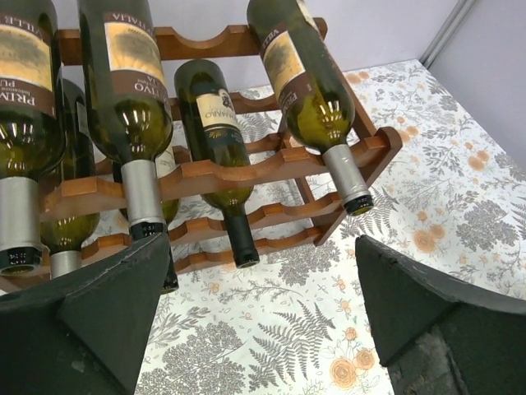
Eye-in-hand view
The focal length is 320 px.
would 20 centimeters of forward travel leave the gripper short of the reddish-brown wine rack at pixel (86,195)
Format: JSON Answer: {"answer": false}
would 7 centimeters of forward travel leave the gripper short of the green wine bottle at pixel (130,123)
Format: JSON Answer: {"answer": true}
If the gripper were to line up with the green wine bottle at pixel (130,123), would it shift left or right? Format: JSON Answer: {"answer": "left"}
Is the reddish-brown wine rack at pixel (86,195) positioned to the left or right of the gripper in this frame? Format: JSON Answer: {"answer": "left"}
